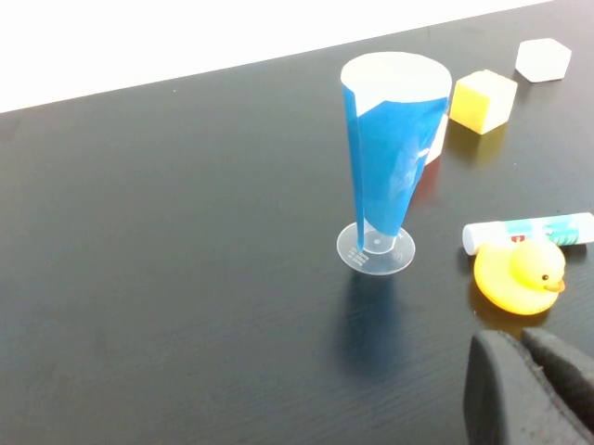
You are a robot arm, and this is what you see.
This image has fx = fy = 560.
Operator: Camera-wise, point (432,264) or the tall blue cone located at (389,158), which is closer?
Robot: the tall blue cone located at (389,158)
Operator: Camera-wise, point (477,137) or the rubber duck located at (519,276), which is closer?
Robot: the rubber duck located at (519,276)
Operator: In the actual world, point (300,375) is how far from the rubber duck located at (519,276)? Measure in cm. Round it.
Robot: 13 centimeters
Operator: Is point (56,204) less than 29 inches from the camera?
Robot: yes
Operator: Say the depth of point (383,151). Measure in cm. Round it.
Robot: 30 centimeters
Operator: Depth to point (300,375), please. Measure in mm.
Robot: 305 millimeters
